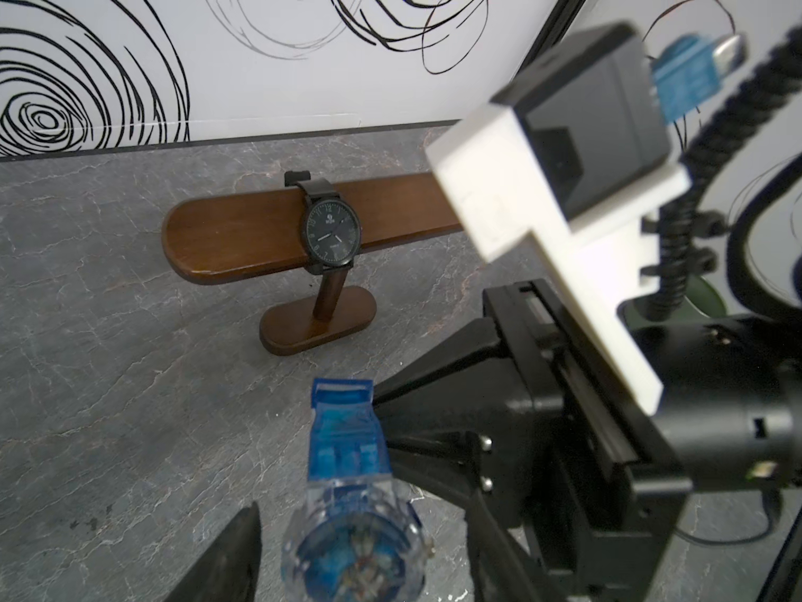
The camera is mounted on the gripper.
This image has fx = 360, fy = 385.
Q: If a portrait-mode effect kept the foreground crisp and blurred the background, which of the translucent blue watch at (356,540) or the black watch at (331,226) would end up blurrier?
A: the black watch
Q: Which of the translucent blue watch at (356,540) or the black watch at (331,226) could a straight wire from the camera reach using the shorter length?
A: the translucent blue watch
